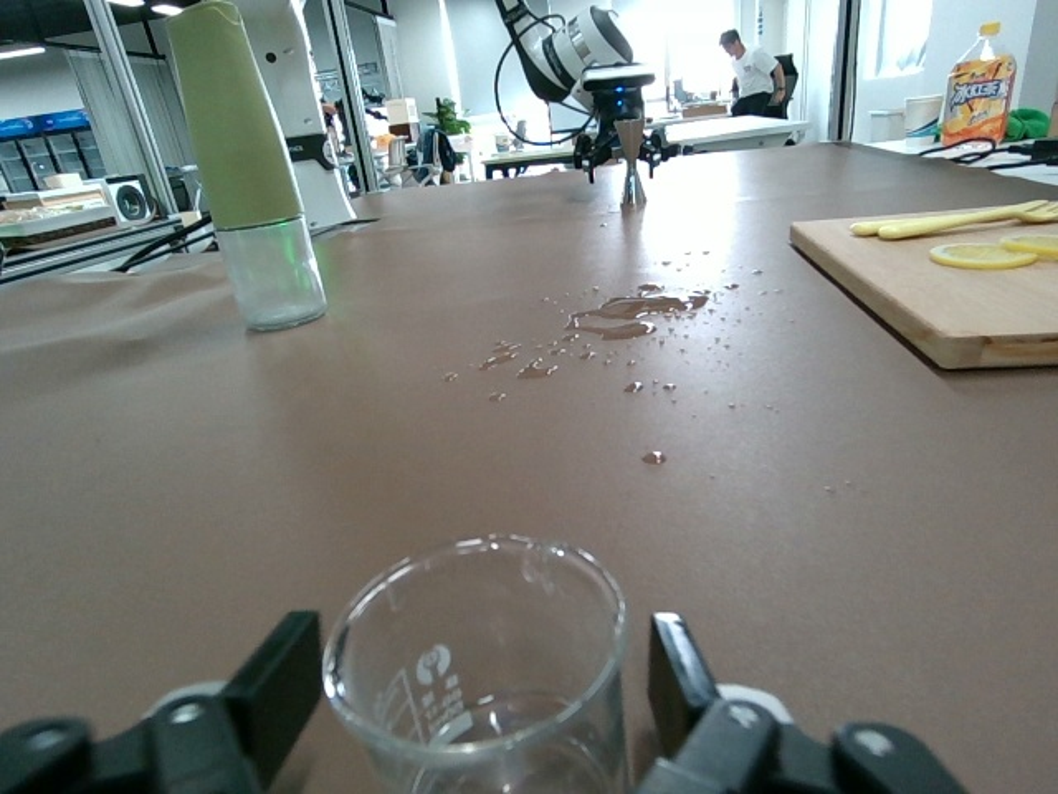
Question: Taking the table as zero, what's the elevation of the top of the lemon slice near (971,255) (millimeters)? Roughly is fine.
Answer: Measured up from the table, the highest point of the lemon slice near (971,255) is at 23 mm.

